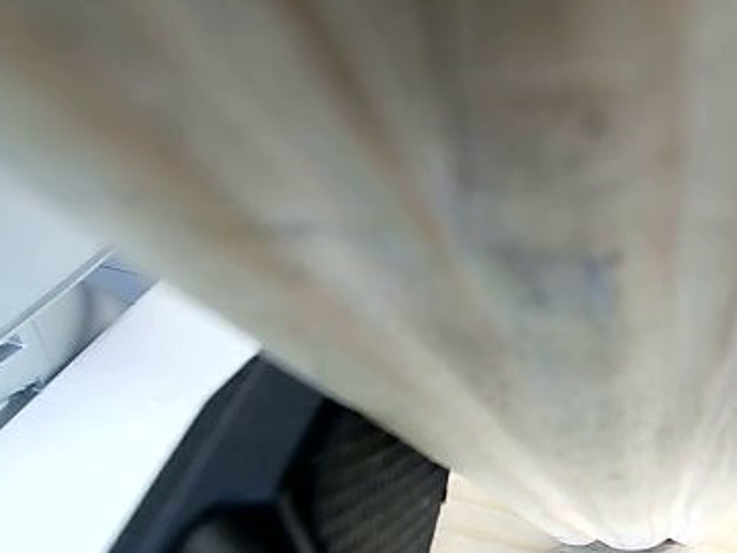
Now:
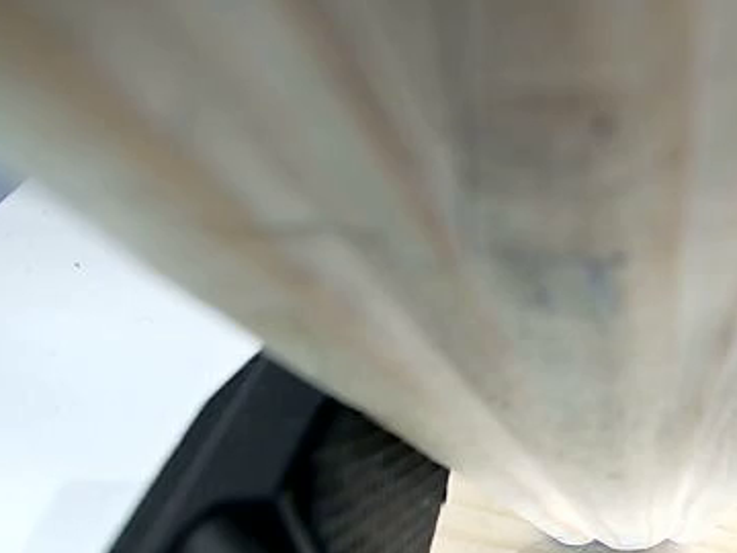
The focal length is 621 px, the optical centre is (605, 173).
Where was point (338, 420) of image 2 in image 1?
on the gripper
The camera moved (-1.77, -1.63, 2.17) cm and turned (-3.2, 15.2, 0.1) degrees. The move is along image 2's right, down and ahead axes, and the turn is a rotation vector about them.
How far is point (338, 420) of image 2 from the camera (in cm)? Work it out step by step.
Match in image 1: it moves with the camera, so can't triangulate
Estimated depth ≈ 6.9 cm
